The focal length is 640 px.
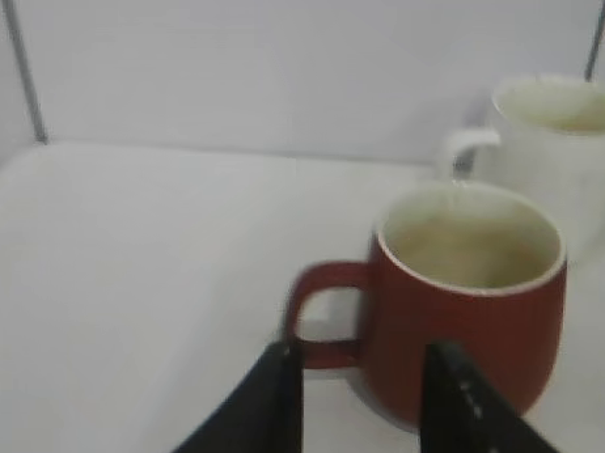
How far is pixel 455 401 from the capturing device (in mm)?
92

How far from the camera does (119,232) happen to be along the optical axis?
404mm

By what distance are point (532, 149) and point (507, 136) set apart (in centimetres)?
1.6

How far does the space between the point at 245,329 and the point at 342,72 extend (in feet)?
0.662

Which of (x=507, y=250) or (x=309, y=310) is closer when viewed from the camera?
(x=507, y=250)

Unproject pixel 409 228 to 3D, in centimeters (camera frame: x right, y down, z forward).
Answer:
(4.8, 0.1, 28.5)

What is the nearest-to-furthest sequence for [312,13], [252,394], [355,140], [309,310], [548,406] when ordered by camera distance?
1. [252,394]
2. [548,406]
3. [309,310]
4. [312,13]
5. [355,140]

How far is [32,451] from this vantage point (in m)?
0.273

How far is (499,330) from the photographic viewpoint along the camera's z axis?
229 mm

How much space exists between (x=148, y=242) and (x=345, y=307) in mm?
130

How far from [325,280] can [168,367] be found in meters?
0.093

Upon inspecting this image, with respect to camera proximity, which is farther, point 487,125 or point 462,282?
point 487,125

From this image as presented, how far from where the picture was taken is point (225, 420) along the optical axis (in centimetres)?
8.9

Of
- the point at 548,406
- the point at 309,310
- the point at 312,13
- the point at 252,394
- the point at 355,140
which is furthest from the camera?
the point at 355,140

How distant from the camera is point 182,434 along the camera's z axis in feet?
0.912

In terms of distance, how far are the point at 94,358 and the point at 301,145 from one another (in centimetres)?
22.6

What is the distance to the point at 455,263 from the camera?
0.970 ft

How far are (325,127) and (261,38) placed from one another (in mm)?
77

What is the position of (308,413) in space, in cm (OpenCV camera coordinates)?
(0.3, 8.2, 28.5)

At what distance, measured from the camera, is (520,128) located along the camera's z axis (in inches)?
13.30

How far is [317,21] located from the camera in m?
0.425

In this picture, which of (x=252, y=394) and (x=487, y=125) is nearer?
(x=252, y=394)

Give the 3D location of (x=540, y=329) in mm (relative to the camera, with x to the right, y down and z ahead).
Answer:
(90, 39, 239)
